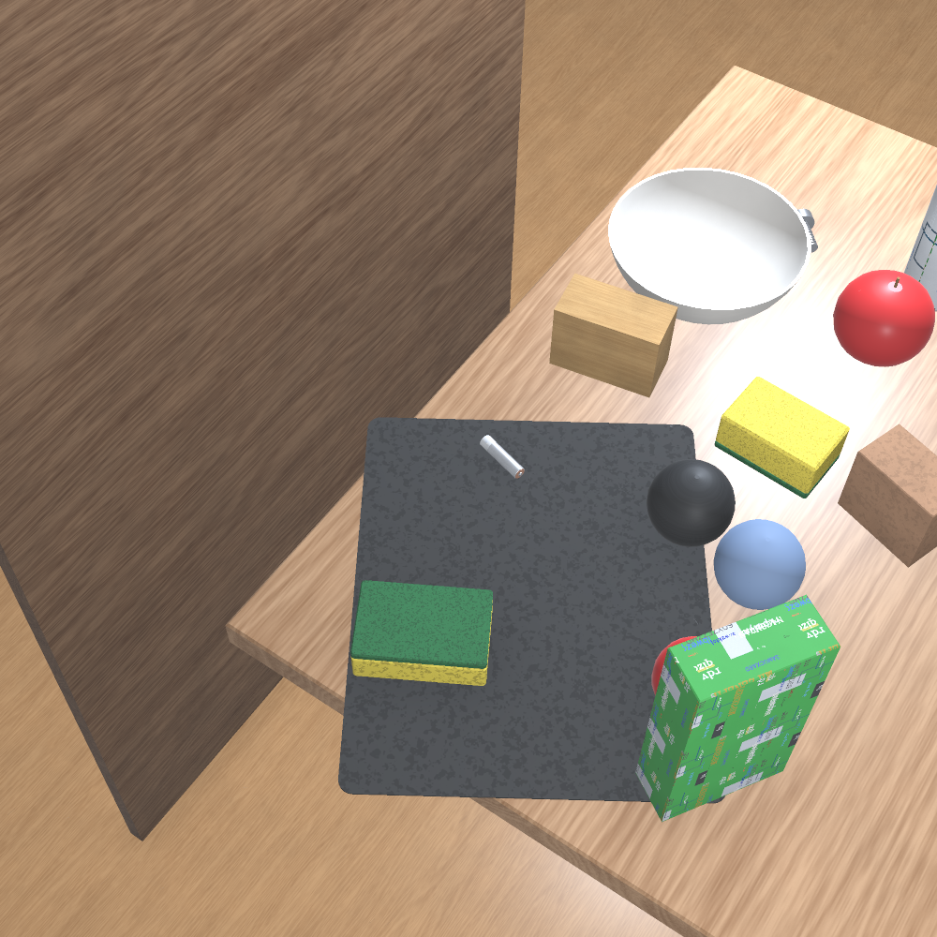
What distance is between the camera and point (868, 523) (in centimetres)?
107.1

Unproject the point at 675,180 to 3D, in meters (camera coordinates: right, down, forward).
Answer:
(0.185, -0.259, 1.237)

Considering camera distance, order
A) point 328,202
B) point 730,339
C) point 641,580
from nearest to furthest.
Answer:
point 641,580 < point 730,339 < point 328,202

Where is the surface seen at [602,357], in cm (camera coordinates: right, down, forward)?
(11.1, -9.2, 114.1)

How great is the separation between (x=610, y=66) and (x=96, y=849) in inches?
68.26

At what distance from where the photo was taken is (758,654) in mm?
808

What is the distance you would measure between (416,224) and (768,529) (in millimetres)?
715

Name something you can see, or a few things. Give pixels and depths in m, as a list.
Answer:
- bowl (708,244): 1.254 m

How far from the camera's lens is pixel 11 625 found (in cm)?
191.7

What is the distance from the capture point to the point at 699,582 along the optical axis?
1.05m

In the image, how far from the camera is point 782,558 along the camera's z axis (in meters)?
0.99

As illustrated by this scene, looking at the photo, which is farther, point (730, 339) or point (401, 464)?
point (730, 339)

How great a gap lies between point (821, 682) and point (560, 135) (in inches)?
73.00

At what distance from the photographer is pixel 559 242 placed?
2377 millimetres

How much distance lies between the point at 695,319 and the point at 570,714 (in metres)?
0.37

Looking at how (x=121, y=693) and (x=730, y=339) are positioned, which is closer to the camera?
(x=730, y=339)

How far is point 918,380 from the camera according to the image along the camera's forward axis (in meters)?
1.17

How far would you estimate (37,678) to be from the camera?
186.8 centimetres
